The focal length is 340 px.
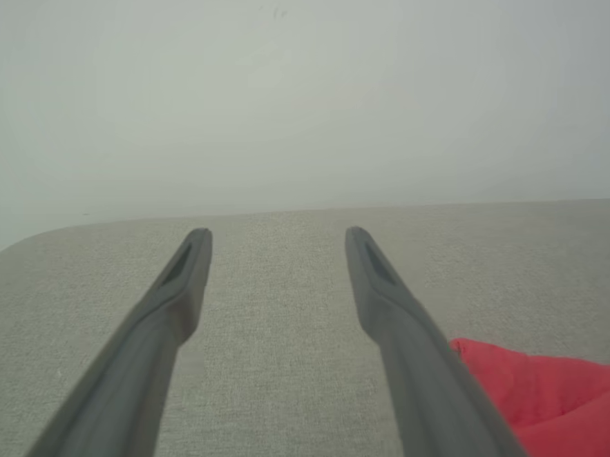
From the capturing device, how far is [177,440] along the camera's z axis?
0.20 meters

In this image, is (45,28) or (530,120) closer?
(45,28)

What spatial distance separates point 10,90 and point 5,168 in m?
0.14

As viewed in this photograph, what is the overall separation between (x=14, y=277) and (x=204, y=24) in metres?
0.42

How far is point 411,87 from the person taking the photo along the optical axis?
0.56 metres

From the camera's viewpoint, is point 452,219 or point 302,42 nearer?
point 452,219

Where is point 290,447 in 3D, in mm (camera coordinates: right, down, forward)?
(-8, 129, 202)

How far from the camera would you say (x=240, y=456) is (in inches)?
7.76

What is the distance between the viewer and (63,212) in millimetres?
611

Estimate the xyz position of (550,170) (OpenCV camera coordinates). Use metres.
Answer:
(0.477, -0.112, 0.659)

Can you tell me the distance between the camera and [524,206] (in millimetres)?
480

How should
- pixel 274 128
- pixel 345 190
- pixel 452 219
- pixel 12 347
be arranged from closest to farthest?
pixel 12 347
pixel 452 219
pixel 274 128
pixel 345 190

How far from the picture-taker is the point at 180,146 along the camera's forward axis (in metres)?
0.57

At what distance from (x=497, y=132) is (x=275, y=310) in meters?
0.55

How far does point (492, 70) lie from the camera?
21.82 inches

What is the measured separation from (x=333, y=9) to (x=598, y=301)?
0.48 m

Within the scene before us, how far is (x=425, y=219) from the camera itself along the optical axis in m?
0.44

